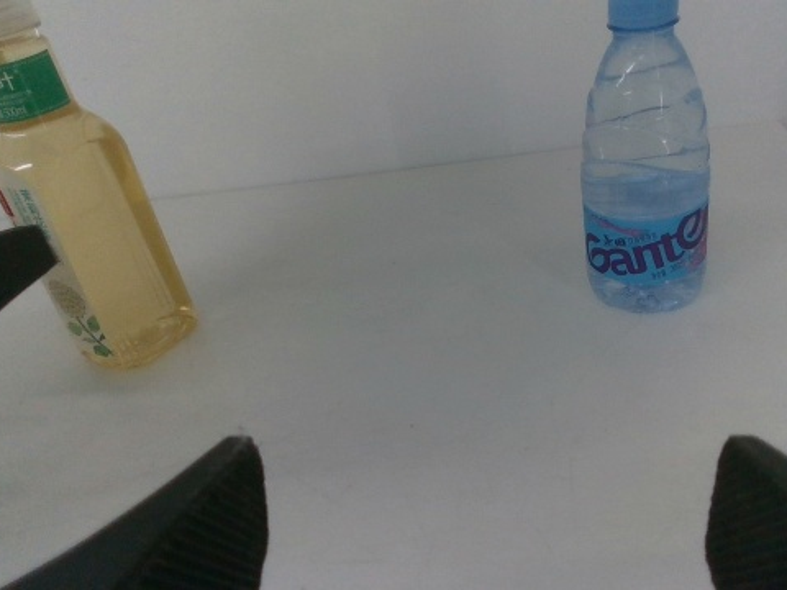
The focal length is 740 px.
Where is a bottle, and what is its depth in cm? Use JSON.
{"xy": [63, 179], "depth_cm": 37.4}
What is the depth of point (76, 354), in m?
0.459
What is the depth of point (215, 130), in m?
0.615
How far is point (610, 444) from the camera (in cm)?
32.7
